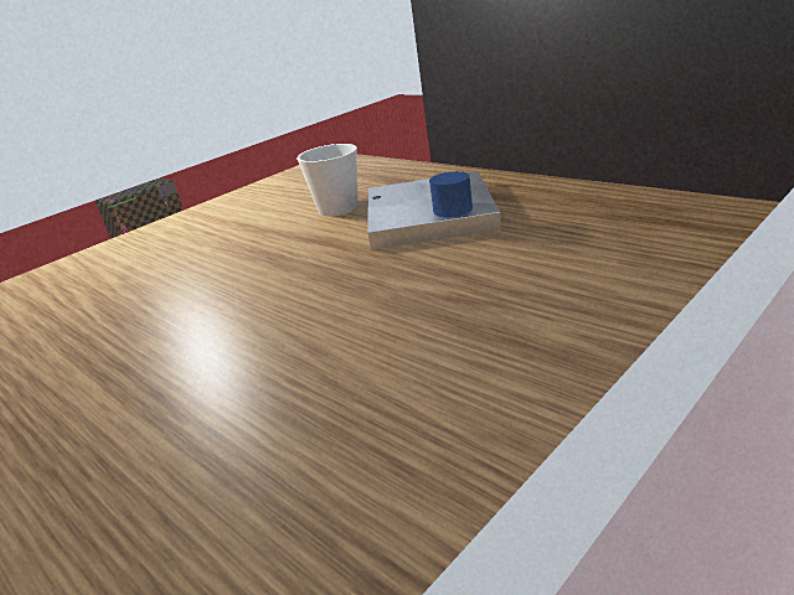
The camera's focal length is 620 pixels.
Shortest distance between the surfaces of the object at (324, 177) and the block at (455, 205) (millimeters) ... 16
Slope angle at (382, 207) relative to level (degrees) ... 0
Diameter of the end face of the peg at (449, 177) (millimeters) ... 52
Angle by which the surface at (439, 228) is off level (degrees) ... 89
